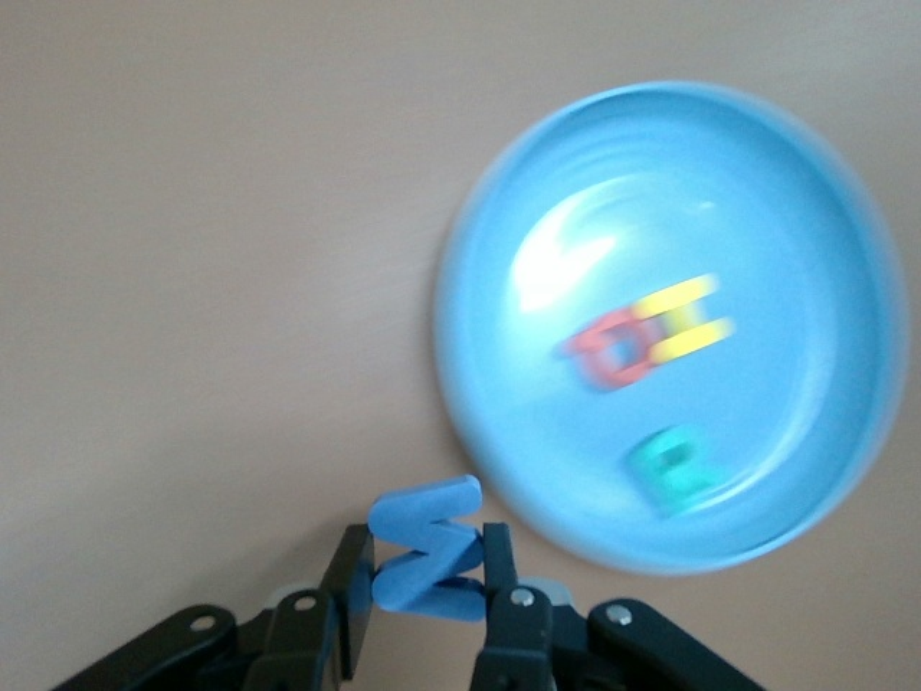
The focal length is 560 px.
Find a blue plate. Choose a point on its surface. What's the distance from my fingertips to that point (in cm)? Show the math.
Where the fingertips would meet: at (426, 550), depth: about 16.4 cm
Blue plate: at (808, 216), depth: about 25.0 cm
Forward = object depth - fingertip depth = 25.0 - 16.4 = 8.6 cm
Right of the fingertips: about 16.7 cm
Down from the fingertips: about -11.9 cm
Total distance = sqrt(forward^2 + right^2 + down^2) = sqrt(8.6^2 + 16.7^2 + (-11.9)^2) = 22.2 cm
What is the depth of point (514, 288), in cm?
23.0
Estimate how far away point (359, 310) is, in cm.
22.5
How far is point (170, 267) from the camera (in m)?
0.213
